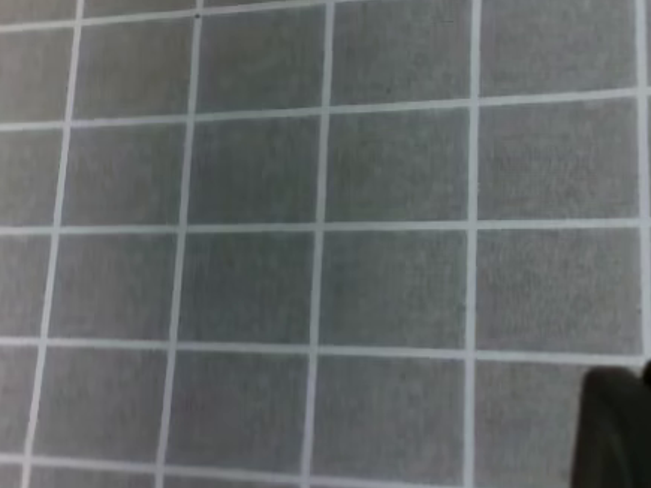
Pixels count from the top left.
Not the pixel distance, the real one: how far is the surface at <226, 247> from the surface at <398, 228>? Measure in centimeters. They're about 5.7 cm apart.
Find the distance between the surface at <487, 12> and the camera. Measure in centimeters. Close to 28.6 cm.
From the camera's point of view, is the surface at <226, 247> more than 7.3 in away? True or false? true
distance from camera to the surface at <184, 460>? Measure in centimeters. I'd say 28.3 cm.
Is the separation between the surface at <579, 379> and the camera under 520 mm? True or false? true
